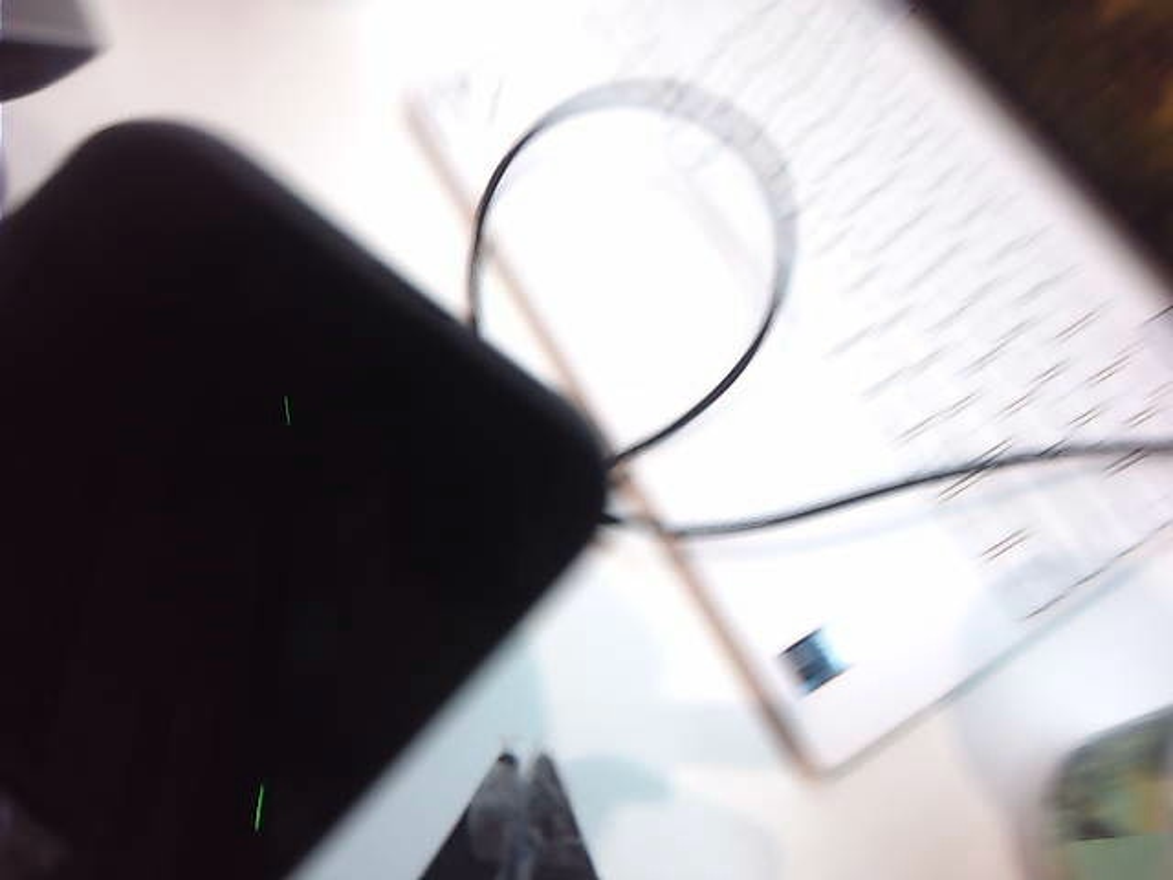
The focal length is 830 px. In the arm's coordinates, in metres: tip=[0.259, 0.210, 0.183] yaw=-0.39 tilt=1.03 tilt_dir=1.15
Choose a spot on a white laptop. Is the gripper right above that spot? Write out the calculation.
White laptop: pixel (972, 316)
Where the gripper would land: (538, 825)
Gap right in the image ≈ 0.150 m
Gap up in the image ≈ 0.173 m
Image right, in the arm's axes = (cos(yaw), sin(yaw)) = (cos(-0.39), sin(-0.39)) = (0.925, -0.380)
Image up, in the arm's axes = (-sin(yaw), cos(yaw)) = (0.380, 0.925)
Move = gap right · image right + gap up · image up = 0.150 · (0.925, -0.380) + 0.173 · (0.380, 0.925) = (0.204, 0.103) m
Goal = tip + move = (0.259, 0.210) + (0.204, 0.103) = (0.463, 0.313) m
Distance to move = √(0.204² + 0.103²) = 0.229 m
Lined up (within 0.02 m)? 0.229 ≥ 0.02, so no
